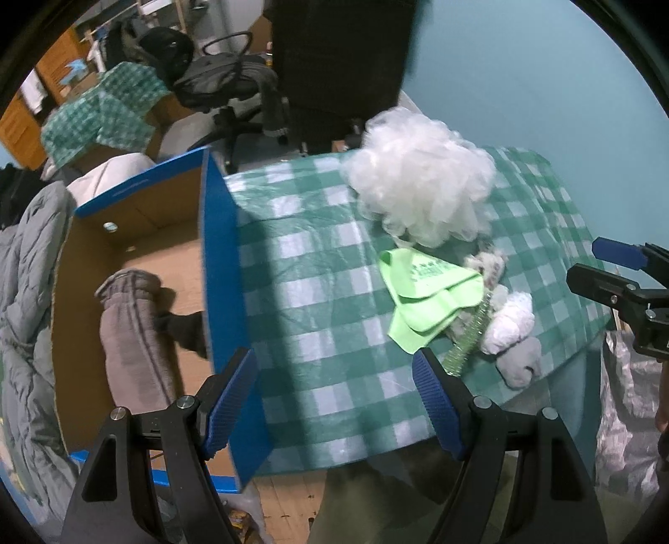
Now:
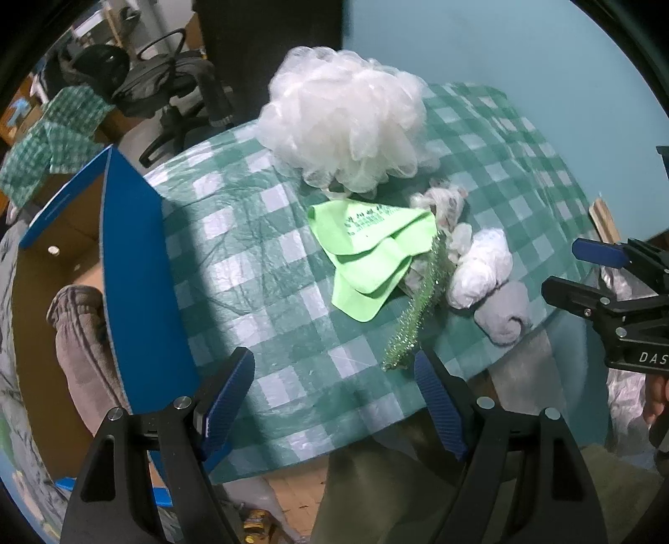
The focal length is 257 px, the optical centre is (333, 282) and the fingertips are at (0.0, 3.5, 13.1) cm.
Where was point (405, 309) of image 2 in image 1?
[452, 349]
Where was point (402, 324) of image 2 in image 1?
[448, 361]
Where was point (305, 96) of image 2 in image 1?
[406, 161]
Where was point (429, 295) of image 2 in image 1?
[474, 341]
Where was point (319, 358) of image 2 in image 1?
[369, 378]
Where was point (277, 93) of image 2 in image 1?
[375, 144]
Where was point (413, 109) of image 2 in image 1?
[485, 189]
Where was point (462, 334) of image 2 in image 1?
[484, 375]
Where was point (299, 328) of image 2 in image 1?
[357, 351]
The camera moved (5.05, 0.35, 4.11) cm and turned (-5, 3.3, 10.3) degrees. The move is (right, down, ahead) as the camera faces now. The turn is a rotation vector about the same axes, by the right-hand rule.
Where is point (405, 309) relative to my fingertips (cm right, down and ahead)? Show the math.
Match in image 1: (452, 349)
Lens distortion: too large to triangulate
Estimated depth ≈ 22.8 cm
Right of the camera ≈ 6.7 cm
Down from the camera ≈ 2.5 cm
From the fingertips = (right, down, depth) − fingertips = (6.7, 2.5, 22.8) − (0.0, 3.5, 13.1) = (6.7, -1.0, 9.7) cm
Between the fingers? no
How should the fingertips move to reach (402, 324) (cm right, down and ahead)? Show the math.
Match in image 1: (448, 361)
Lens distortion: too large to triangulate
Estimated depth ≈ 16.2 cm
Right of the camera ≈ 4.6 cm
Down from the camera ≈ 2.8 cm
From the fingertips = (right, down, depth) − fingertips = (4.6, 2.8, 16.2) − (0.0, 3.5, 13.1) = (4.6, -0.7, 3.1) cm
Between the fingers? no
